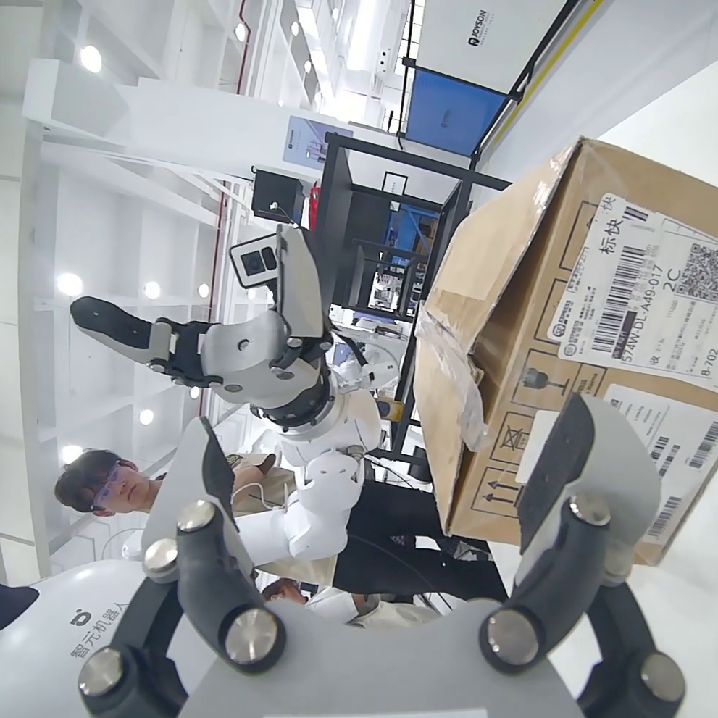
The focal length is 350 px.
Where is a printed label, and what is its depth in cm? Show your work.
Pixel: (661, 298)
Endpoints: (642, 371), (700, 231)
Size in pixels = sqrt((700 - 642)**2 + (371 - 231)**2) = 152 px
Physical size ~ 8.2 cm
Depth = focal length * physical size / size in pixels = 350 * 8.2 / 152 = 18.9 cm
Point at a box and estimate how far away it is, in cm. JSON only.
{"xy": [616, 277], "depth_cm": 18.4}
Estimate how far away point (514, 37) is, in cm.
248.4
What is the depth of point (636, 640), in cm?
6.9
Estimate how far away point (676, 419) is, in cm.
21.1
